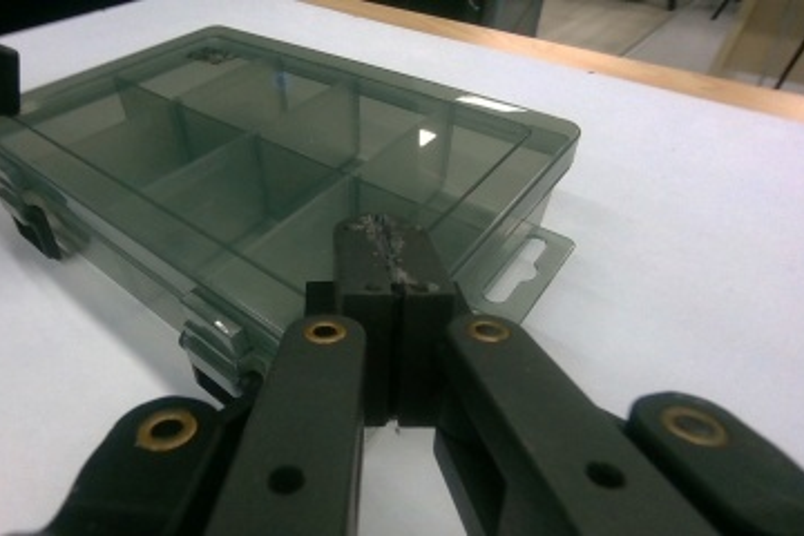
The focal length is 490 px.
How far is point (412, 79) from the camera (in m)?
0.21
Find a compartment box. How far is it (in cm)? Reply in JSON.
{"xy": [215, 240], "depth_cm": 13.1}
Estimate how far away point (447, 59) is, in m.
0.34
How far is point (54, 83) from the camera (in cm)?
21.7
